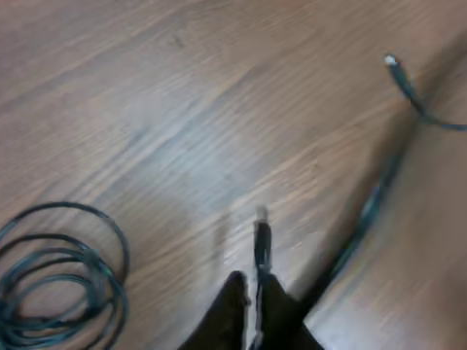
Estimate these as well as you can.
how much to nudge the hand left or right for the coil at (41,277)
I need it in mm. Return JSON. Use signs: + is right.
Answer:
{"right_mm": -212}
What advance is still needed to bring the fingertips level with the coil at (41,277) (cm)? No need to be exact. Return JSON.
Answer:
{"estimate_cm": 16}
